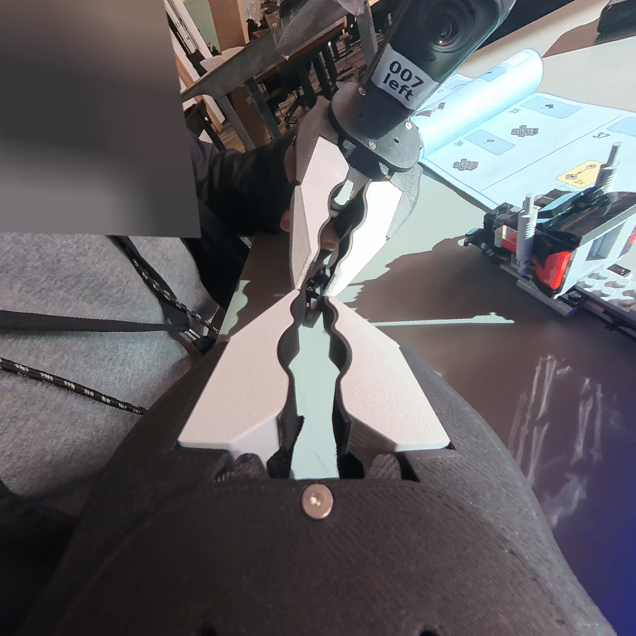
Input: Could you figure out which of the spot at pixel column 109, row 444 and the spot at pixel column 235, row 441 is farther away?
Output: the spot at pixel column 109, row 444
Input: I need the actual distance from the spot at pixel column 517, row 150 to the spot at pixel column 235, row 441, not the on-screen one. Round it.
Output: 32 cm
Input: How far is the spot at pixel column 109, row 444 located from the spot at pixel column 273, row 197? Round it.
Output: 28 cm
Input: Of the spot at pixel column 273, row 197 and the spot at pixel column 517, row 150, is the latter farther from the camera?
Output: no
